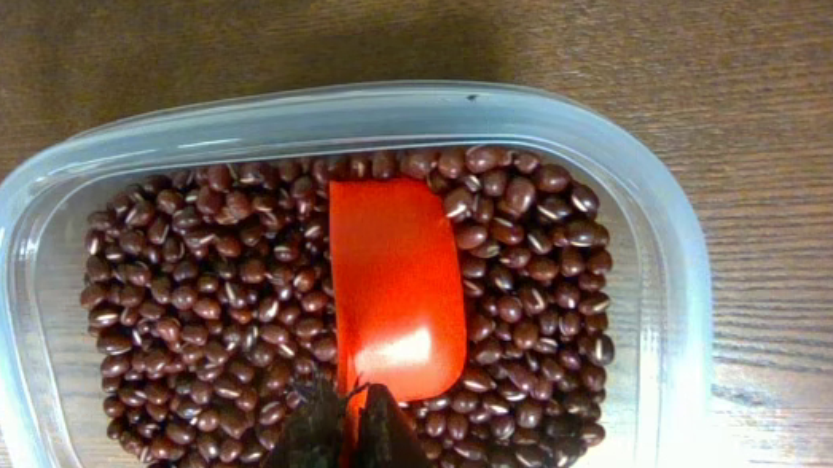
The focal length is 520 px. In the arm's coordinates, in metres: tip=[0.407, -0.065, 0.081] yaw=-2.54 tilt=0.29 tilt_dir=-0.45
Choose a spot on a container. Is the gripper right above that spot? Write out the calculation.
Container: at (387, 115)
Going straight down, the gripper lands at: (369, 362)
Error right in the image ~ 0.004 m
Error up in the image ~ 0.053 m
Image right, in the arm's axes = (cos(yaw), sin(yaw)) = (cos(-2.54), sin(-2.54)) = (-0.824, -0.566)
Image up, in the arm's axes = (-sin(yaw), cos(yaw)) = (0.566, -0.824)
Move = error right * image right + error up * image up = 0.004 * (-0.824, -0.566) + 0.053 * (0.566, -0.824) = (0.027, -0.046) m
Goal = tip + move = (0.407, -0.065) + (0.027, -0.046) = (0.434, -0.111) m
Length of the move = sqrt(0.027**2 + (-0.046)**2) = 0.053 m
Lined up (within 0.02 m)? 0.053 >= 0.02, so no
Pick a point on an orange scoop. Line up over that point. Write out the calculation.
Orange scoop: at (398, 292)
Going straight down, the gripper lands at: (369, 362)
Error right in the image ~ 0.006 m
Error up in the image ~ 0.015 m
Image right, in the arm's axes = (cos(yaw), sin(yaw)) = (cos(-2.54), sin(-2.54)) = (-0.824, -0.566)
Image up, in the arm's axes = (-sin(yaw), cos(yaw)) = (0.566, -0.824)
Move = error right * image right + error up * image up = 0.006 * (-0.824, -0.566) + 0.015 * (0.566, -0.824) = (0.004, -0.016) m
Goal = tip + move = (0.407, -0.065) + (0.004, -0.016) = (0.411, -0.081) m
Length of the move = sqrt(0.004**2 + (-0.016)**2) = 0.016 m
Lined up to begin with (within 0.02 m)? 0.016 < 0.02, so yes
